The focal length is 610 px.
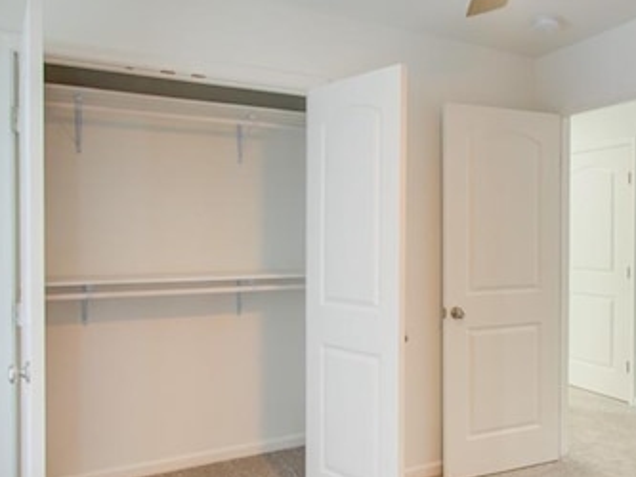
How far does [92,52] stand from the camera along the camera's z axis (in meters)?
2.69

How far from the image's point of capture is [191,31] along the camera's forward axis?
286 centimetres

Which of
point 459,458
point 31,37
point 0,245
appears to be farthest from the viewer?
point 459,458

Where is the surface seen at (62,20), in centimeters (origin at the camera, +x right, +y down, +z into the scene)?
(-99, -86, 267)

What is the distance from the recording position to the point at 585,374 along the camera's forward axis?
193 inches

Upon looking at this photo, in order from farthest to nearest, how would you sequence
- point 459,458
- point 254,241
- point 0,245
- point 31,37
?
point 254,241 → point 459,458 → point 0,245 → point 31,37

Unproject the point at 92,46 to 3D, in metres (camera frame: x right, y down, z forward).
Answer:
(-0.89, -0.76, 2.70)

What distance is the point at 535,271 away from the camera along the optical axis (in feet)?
10.9

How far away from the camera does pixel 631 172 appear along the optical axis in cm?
451

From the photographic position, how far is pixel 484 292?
3199 millimetres

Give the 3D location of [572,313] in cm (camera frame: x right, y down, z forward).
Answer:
(222, 66, 506)

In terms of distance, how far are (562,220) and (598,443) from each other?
57.9 inches

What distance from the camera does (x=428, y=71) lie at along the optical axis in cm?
333

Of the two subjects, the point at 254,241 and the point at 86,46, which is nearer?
the point at 86,46

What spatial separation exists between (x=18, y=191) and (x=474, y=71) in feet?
7.71

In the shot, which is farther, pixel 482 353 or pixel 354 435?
pixel 482 353

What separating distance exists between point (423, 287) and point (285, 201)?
1060 millimetres

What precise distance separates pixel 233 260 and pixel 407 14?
1665 millimetres

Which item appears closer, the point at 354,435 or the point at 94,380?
the point at 354,435

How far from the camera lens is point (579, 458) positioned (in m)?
3.35

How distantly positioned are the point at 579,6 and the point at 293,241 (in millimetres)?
2031

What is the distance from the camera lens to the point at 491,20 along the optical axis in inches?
120

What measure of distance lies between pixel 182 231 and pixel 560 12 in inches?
90.1
